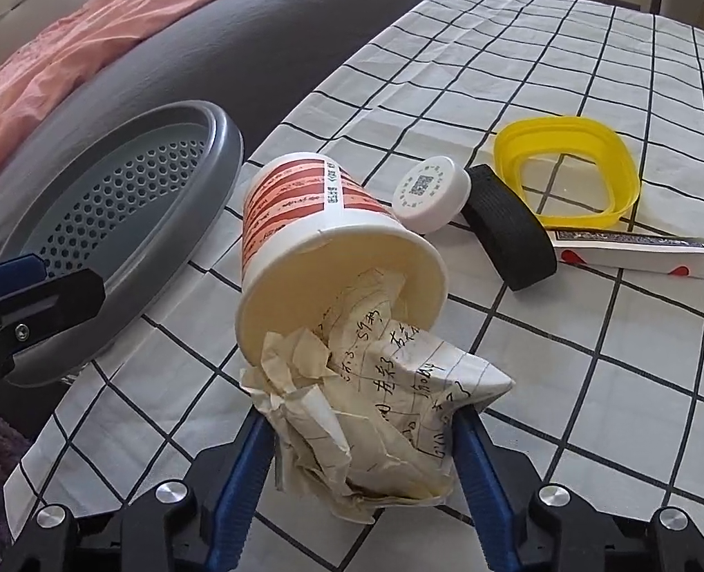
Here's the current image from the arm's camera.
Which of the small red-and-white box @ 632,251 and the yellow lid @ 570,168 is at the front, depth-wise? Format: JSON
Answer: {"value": "small red-and-white box"}
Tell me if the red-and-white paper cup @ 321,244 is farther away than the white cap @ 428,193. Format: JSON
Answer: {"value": false}
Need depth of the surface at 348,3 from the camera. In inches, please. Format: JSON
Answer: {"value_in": 23.9}
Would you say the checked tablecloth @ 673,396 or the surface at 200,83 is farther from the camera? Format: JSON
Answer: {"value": "surface at 200,83"}
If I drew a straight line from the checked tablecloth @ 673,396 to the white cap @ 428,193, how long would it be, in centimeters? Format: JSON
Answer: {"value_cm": 13.7}
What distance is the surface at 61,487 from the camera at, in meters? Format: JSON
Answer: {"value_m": 0.158}
